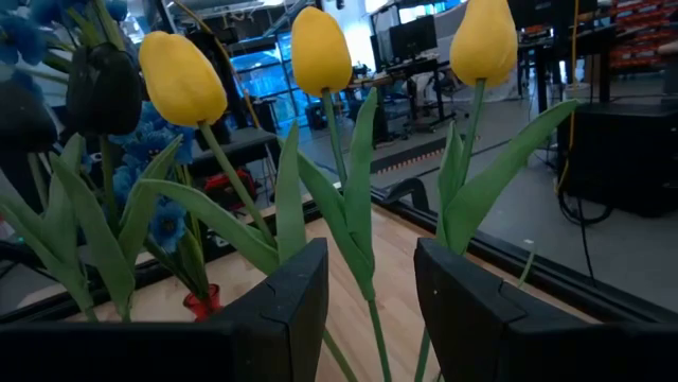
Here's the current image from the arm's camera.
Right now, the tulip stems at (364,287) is 8 centimetres from the gripper tips.
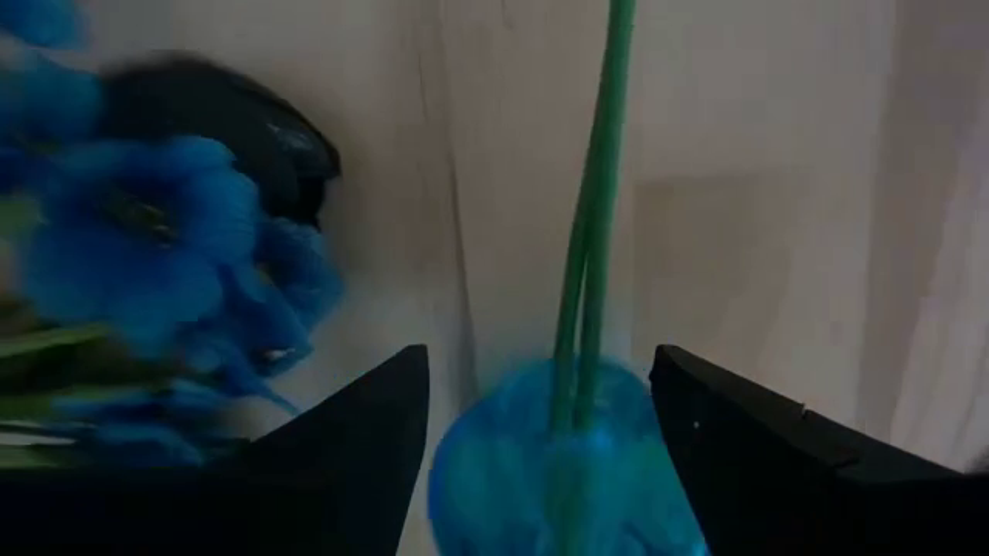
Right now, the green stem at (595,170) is 5 centimetres from the gripper tips.
